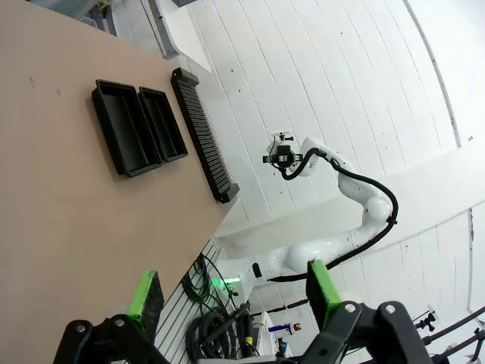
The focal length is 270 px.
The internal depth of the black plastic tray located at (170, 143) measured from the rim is 0.026 meters.
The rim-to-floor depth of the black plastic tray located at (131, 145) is 0.025 meters.
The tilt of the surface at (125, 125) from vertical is 90 deg.
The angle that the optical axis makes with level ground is 12 deg.
